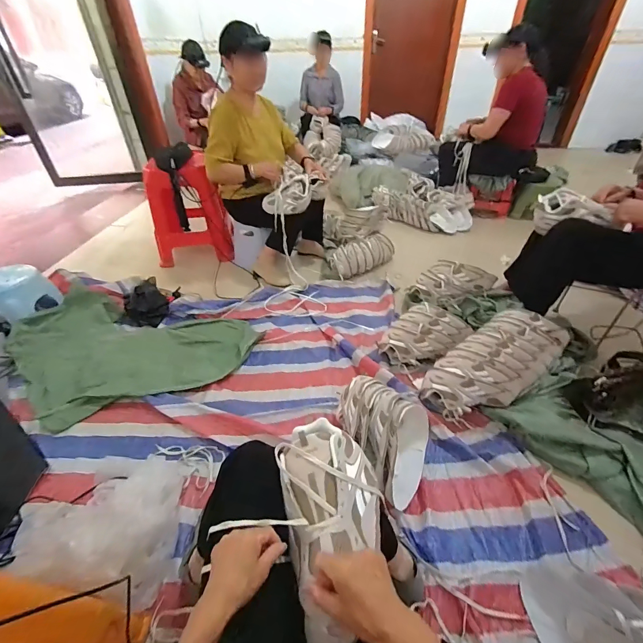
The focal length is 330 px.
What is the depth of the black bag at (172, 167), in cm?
163.9
